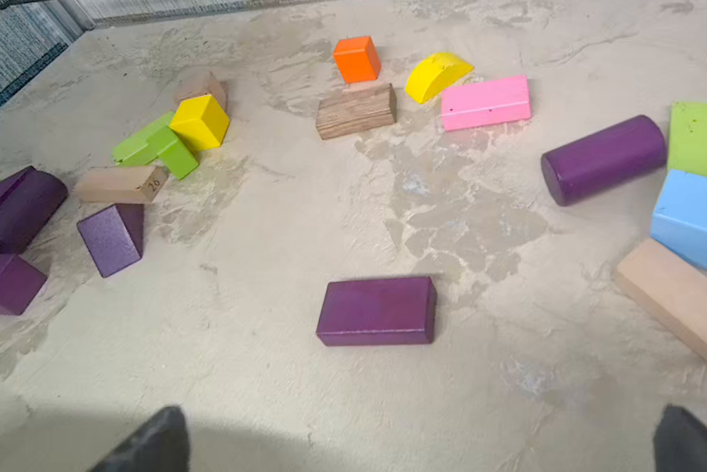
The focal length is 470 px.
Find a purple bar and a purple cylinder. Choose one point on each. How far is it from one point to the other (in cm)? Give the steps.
Purple bar: pixel (377, 311), depth ~ 24.3 cm
Purple cylinder: pixel (603, 160), depth ~ 25.4 cm
Offset in the image plane ~ 14.0 cm
Depth offset = 25.4 - 24.3 = 1.1 cm
Straight-line distance = sqrt(offset in the image plane**2 + depth offset**2) = sqrt(14.0**2 + 1.1**2) = 14.0 cm
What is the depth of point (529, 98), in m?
0.317
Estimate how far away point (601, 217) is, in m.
0.262
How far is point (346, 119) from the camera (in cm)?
35.5
